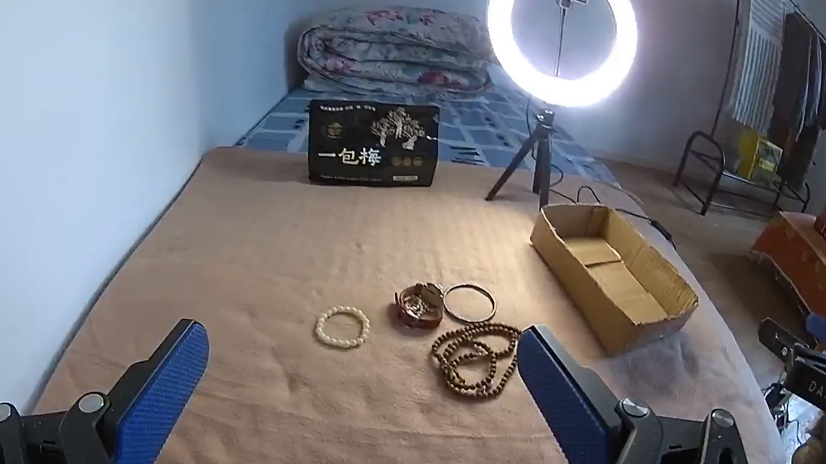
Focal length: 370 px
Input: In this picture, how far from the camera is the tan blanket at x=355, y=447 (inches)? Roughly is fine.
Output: approx. 11 in
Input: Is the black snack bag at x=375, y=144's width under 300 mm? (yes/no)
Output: yes
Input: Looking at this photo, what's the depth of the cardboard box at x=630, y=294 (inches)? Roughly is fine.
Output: approx. 17 in
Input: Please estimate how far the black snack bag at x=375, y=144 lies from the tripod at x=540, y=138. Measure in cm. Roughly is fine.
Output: approx. 29 cm
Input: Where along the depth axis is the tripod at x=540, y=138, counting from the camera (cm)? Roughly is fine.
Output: approx. 58 cm
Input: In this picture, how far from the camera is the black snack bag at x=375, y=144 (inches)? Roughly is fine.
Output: approx. 26 in
